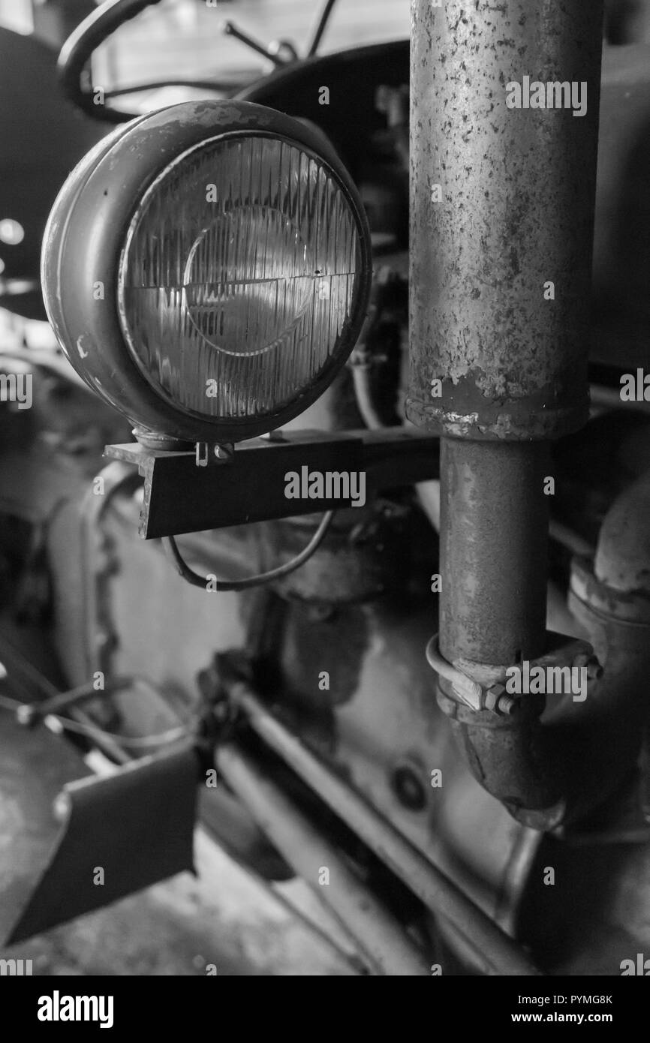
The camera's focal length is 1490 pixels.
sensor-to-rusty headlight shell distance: 78.6 centimeters
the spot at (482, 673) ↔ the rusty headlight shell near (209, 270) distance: 27.7 centimeters
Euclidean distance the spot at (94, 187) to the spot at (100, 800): 55.0 centimeters
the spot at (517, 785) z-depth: 90.6 centimeters
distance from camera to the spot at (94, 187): 77.0 centimeters
